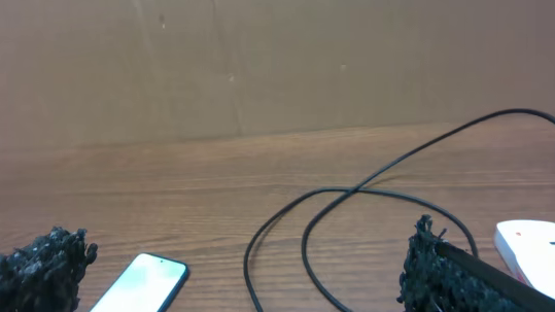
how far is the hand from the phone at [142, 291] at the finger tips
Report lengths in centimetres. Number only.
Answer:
31.3
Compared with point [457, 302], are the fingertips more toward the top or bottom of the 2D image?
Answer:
top
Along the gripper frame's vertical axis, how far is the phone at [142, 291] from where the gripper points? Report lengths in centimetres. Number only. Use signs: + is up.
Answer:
-23.5
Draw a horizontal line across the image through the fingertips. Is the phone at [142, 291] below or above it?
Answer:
below
